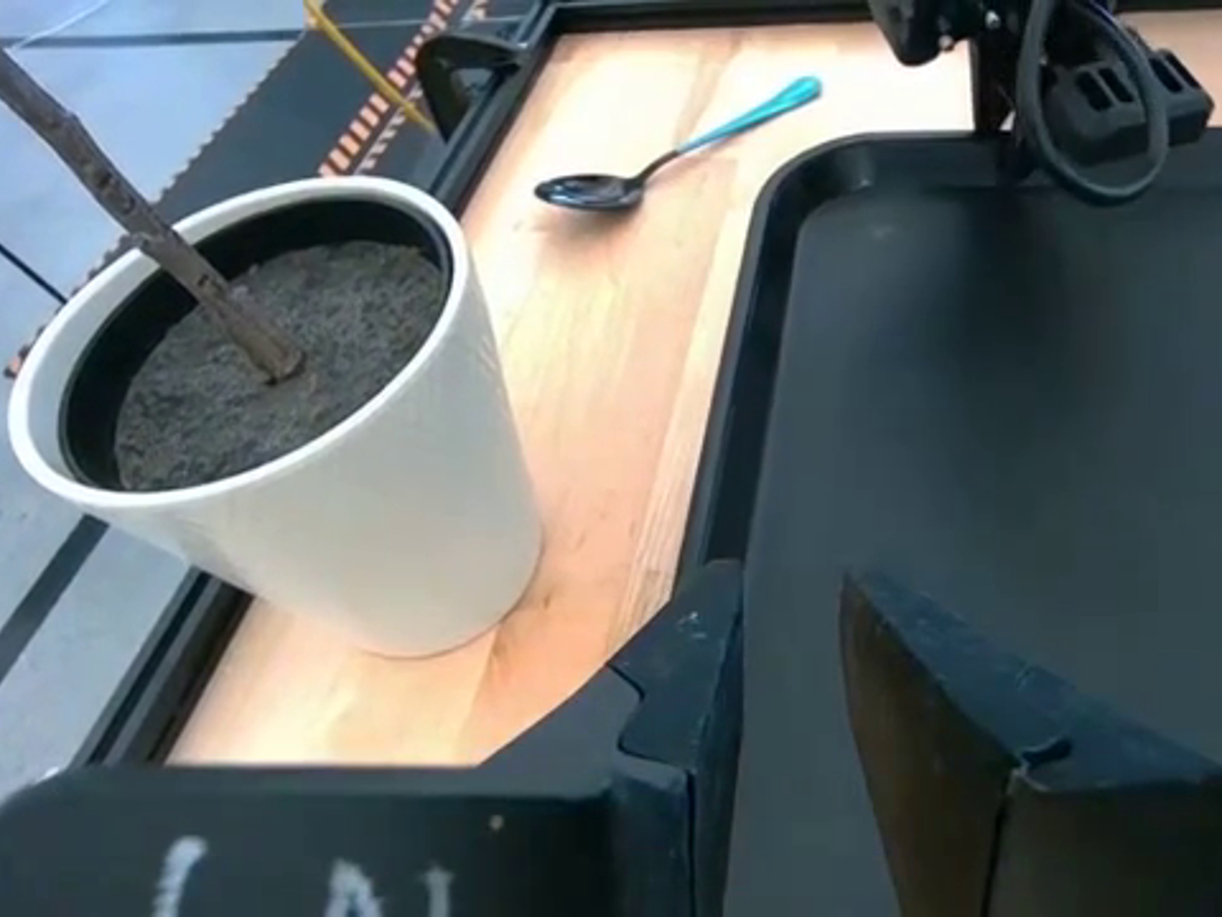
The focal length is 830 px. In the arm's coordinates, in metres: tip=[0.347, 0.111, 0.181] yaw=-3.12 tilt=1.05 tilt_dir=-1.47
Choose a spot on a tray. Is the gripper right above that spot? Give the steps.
Tray: pixel (1136, 419)
Where the gripper would land: (834, 914)
Offset right in the picture ≈ 0.140 m
Offset up in the picture ≈ 0.176 m
Picture right, in the arm's axes = (cos(yaw), sin(yaw)) = (cos(-3.12), sin(-3.12)) = (-1.000, -0.022)
Picture up, in the arm's axes = (-sin(yaw), cos(yaw)) = (0.022, -1.000)
Move = offset right × picture right + offset up × picture up = 0.140 × (-1.000, -0.022) + 0.176 × (0.022, -1.000) = (-0.136, -0.179) m
New position = tip + move = (0.347, 0.111) + (-0.136, -0.179) = (0.211, -0.068) m
Length of the move = √((-0.136)² + (-0.179)²) = 0.225 m
Lined up (within 0.02 m)? 0.225 ≥ 0.02, so no
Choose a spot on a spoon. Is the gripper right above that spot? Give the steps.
Spoon: pixel (589, 192)
Where the gripper would land: (834, 914)
Offset right in the picture ≈ -0.101 m
Offset up in the picture ≈ 0.352 m
Picture right, in the arm's axes = (cos(yaw), sin(yaw)) = (cos(-3.12), sin(-3.12)) = (-1.000, -0.022)
Picture up, in the arm's axes = (-sin(yaw), cos(yaw)) = (0.022, -1.000)
Move = offset right × picture right + offset up × picture up = -0.101 × (-1.000, -0.022) + 0.352 × (0.022, -1.000) = (0.109, -0.350) m
New position = tip + move = (0.347, 0.111) + (0.109, -0.350) = (0.456, -0.239) m
Length of the move = √(0.109² + (-0.350)²) = 0.367 m
Lined up (within 0.02 m)? 0.367 ≥ 0.02, so no
